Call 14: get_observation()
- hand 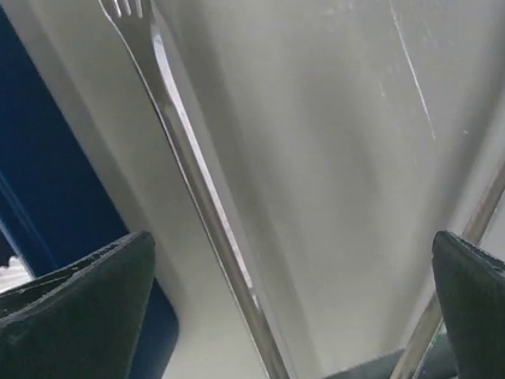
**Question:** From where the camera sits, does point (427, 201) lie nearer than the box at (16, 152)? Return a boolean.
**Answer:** false

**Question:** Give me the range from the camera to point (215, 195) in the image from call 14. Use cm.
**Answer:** 19.8 centimeters

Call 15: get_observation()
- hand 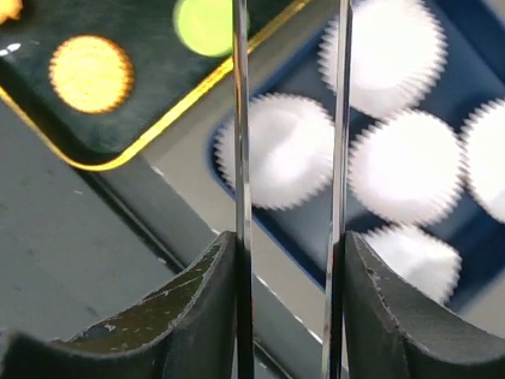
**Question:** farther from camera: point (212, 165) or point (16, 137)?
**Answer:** point (16, 137)

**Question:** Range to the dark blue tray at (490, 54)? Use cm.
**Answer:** 29.5 centimeters

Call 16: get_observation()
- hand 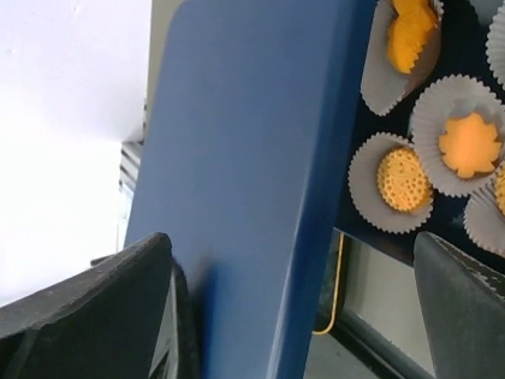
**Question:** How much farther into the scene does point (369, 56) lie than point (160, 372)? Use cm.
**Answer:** 12.8 centimeters

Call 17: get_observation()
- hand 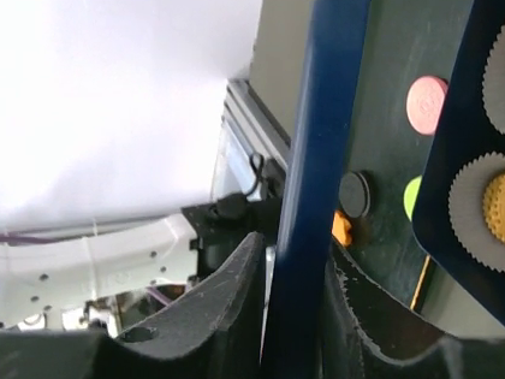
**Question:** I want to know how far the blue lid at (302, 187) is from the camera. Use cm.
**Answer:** 10.3 centimeters

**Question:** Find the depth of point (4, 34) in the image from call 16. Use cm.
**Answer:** 67.6 centimeters

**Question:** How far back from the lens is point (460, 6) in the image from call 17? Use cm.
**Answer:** 32.2 centimeters

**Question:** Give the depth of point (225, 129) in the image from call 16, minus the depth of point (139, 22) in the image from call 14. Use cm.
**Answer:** 3.0 centimeters

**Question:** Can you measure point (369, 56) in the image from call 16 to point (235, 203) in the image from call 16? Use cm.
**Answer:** 20.5 centimeters

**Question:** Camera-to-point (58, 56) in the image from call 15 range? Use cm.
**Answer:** 30.9 centimeters

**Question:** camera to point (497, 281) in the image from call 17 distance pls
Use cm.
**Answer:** 28.3 centimeters

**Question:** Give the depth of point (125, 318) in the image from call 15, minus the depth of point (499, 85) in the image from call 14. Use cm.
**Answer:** -8.8 centimeters

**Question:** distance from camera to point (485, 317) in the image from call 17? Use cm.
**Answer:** 33.5 centimeters

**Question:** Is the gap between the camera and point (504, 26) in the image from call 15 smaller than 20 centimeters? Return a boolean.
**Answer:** false

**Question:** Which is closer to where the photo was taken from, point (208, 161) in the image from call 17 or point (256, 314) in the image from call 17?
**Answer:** point (256, 314) in the image from call 17

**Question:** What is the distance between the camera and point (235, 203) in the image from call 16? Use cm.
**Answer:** 19.6 centimeters

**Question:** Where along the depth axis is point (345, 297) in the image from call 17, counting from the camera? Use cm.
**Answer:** 9.2 centimeters

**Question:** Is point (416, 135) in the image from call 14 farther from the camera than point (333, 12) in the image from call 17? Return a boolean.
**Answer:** true

